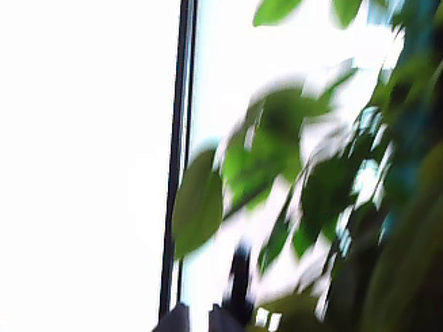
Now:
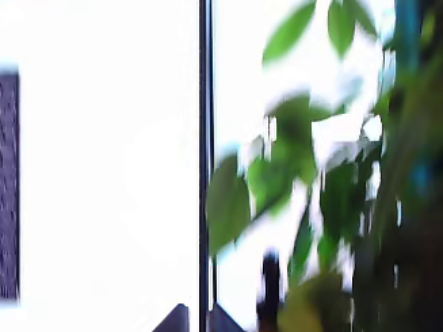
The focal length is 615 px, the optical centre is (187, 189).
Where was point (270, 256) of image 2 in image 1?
[240, 251]
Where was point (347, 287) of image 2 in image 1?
[320, 311]
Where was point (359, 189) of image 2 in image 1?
[344, 186]
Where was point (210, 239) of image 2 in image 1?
[177, 245]
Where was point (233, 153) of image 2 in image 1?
[212, 148]
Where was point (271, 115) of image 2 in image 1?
[257, 105]
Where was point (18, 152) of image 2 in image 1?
out of view
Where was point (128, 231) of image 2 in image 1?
[85, 230]
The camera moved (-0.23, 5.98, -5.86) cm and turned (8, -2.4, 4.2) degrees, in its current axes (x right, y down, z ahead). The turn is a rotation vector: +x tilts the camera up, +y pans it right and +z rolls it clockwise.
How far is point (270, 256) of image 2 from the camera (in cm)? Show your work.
Match in image 1: (240, 251)
Lens distortion: small
With the camera's turn undone = (240, 251) rotated by (-8, 2.4, -4.2) degrees = (275, 335)
Shift in y = 335 - 256 = 79 px
Pixels from centre = 335 - 189 = 146 px
Depth = (focal length × move down - pixels from centre × move ahead) / shift = (615 × 5.98 - 146 × (-5.86)) / 79 = (3677.7 - (-855.56)) / 79 = 4533.26 / 79 = 57.4 cm
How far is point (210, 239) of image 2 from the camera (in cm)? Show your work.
Match in image 1: (177, 245)
Lens distortion: small
With the camera's turn undone = (177, 245) rotated by (-8, 2.4, -4.2) degrees = (210, 333)
Shift in y = 333 - 239 = 94 px
Pixels from centre = 333 - 189 = 144 px
Depth = (focal length × move down - pixels from centre × move ahead) / shift = (615 × 5.98 - 144 × (-5.86)) / 94 = (3677.7 - (-843.84)) / 94 = 4521.54 / 94 = 48.1 cm
